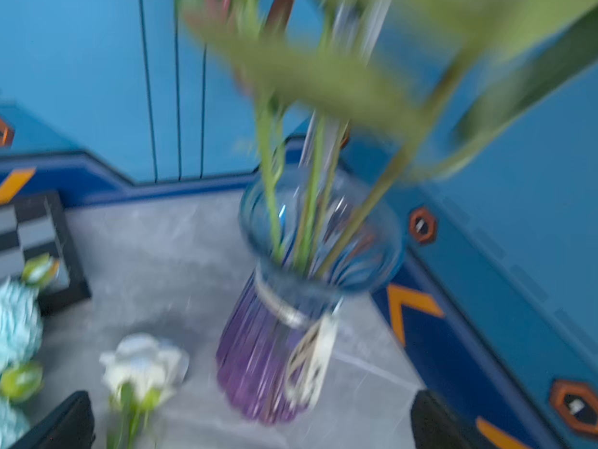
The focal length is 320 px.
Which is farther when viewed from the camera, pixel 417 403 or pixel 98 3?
pixel 98 3

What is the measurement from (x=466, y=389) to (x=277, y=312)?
287mm

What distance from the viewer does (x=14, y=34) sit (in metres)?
0.30

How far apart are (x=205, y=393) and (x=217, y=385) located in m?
0.01

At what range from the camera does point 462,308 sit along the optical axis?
0.38 meters

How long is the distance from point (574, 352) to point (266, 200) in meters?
0.28

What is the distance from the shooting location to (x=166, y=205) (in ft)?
1.58

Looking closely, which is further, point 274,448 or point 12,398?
point 274,448

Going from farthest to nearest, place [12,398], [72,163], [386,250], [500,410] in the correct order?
[72,163], [500,410], [12,398], [386,250]

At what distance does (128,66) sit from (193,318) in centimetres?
29.5

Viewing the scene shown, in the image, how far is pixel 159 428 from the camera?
11.32 inches

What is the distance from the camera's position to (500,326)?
351 mm

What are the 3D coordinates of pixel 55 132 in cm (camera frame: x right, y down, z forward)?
(-31.5, -11.1, 37.6)

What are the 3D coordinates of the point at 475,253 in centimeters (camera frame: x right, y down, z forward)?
(17.6, 2.8, 36.2)

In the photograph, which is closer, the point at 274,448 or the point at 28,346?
the point at 28,346

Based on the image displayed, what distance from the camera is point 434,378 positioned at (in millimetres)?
428

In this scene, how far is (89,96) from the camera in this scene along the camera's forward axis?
36.9cm

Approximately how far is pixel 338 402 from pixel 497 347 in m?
0.17

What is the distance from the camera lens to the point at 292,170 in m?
0.22

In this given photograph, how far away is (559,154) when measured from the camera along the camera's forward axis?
29.0 centimetres

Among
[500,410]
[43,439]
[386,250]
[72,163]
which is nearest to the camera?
[43,439]

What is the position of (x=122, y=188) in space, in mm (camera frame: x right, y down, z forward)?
(-274, -53, 465)

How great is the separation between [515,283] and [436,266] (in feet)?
0.28
